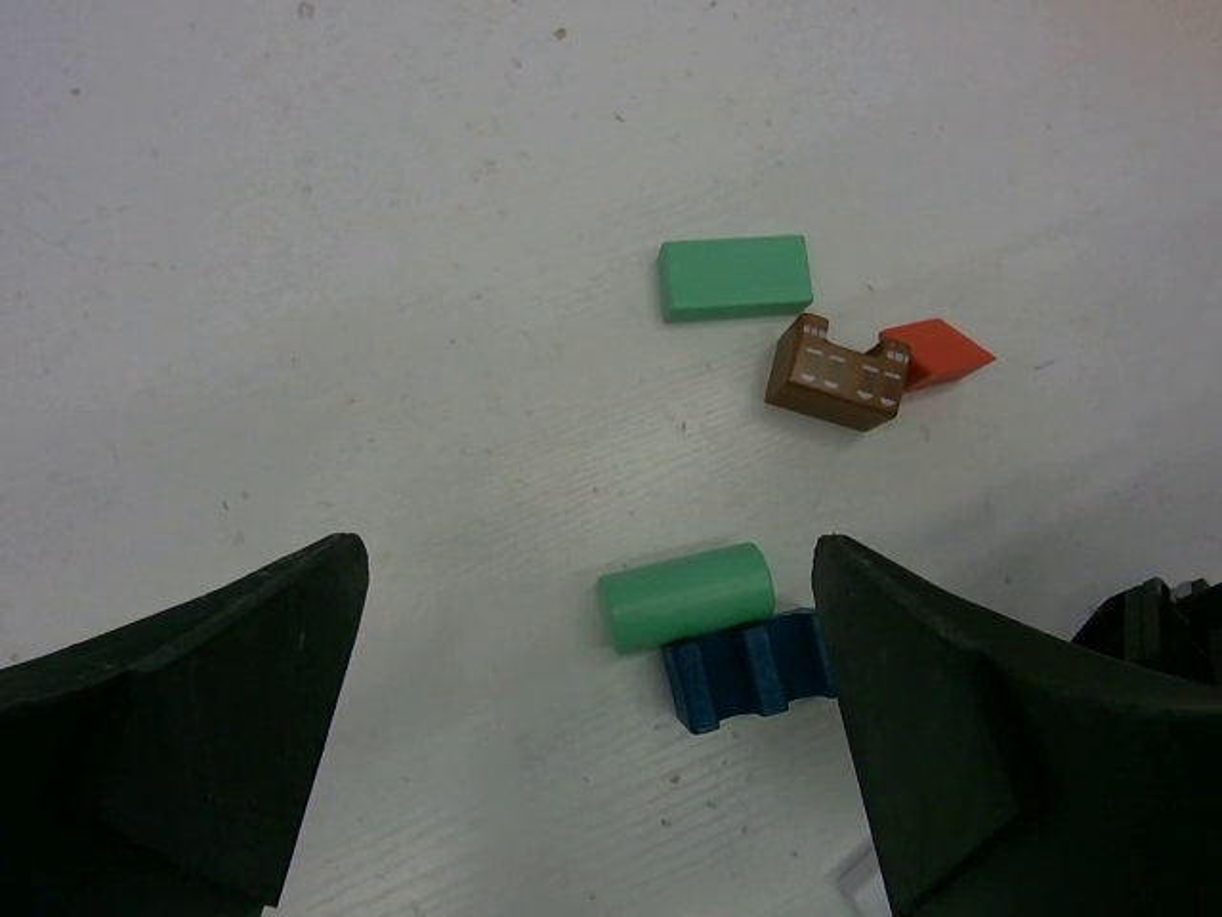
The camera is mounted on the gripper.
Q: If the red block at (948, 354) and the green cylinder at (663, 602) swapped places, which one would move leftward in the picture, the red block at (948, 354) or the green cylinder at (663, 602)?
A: the red block
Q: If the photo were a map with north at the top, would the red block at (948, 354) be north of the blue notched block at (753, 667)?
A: yes
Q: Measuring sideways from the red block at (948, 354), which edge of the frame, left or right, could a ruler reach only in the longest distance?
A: left
